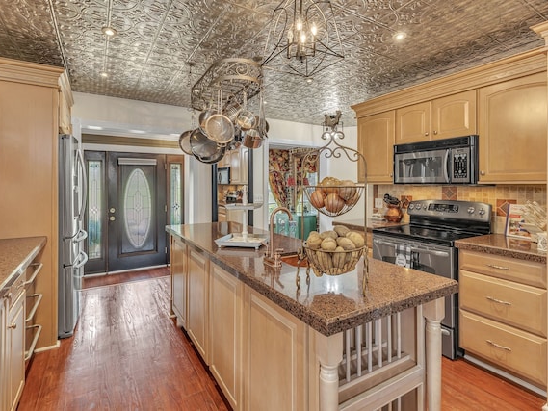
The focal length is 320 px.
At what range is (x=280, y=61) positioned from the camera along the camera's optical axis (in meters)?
2.87

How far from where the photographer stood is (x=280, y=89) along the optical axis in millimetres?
3669

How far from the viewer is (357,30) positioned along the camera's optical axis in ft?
7.47

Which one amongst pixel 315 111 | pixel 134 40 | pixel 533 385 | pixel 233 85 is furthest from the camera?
pixel 315 111

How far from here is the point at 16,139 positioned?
254 centimetres

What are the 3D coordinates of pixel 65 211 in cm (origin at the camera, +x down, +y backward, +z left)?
(5, -275, 178)

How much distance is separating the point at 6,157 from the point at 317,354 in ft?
9.17

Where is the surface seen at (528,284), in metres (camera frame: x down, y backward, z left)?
(0.52, -2.03, -1.67)

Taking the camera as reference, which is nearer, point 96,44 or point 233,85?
point 96,44

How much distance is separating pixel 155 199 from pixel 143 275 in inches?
50.2

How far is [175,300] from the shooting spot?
10.2 ft

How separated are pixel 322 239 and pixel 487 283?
173 centimetres

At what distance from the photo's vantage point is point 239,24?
2.22 m

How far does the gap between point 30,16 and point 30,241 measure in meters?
1.59

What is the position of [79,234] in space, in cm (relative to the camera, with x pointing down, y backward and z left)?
(28, -311, 188)

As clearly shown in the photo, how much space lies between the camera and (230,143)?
2.90 m

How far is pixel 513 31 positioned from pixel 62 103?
12.1 feet

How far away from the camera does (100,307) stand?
12.1 ft

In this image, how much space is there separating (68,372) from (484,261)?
3145 mm

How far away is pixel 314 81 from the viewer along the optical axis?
3.39 m

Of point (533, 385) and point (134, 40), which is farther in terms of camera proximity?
point (134, 40)

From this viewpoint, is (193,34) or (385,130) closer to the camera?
(193,34)

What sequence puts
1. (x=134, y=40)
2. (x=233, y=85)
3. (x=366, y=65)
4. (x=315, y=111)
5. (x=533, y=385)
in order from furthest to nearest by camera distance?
(x=315, y=111) → (x=233, y=85) → (x=366, y=65) → (x=134, y=40) → (x=533, y=385)
